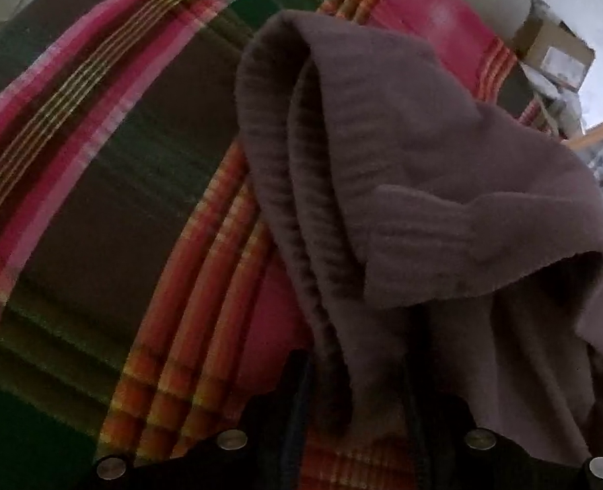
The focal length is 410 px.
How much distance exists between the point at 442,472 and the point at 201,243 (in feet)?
0.304

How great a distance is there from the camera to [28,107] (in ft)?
0.328

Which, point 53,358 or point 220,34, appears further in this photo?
point 220,34

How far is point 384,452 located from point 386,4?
11.04 inches

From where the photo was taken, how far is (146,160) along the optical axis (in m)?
0.121

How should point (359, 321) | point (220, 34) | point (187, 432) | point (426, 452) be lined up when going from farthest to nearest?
point (220, 34) → point (359, 321) → point (187, 432) → point (426, 452)

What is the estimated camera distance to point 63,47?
0.363 ft

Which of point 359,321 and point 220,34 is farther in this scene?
point 220,34

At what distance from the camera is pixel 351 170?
0.129 meters

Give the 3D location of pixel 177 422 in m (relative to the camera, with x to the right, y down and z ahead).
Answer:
(-0.035, 0.048, 0.101)

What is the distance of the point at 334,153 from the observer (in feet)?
0.423

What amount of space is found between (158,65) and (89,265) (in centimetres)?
7.6

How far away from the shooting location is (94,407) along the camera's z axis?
0.296 ft

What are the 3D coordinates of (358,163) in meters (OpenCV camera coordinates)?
(0.018, -0.026, 0.129)

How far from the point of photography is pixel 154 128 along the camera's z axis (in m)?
0.126

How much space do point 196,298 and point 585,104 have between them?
143.8 centimetres

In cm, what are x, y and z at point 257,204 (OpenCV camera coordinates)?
(-1.5, -1.4, 14.1)

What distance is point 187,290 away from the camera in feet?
0.384

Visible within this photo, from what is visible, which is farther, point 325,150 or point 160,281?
point 325,150

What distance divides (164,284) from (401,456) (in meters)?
0.107

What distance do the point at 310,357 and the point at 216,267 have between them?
4.0cm

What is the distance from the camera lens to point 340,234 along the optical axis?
5.24 inches

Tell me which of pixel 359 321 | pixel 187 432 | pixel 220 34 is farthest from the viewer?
pixel 220 34
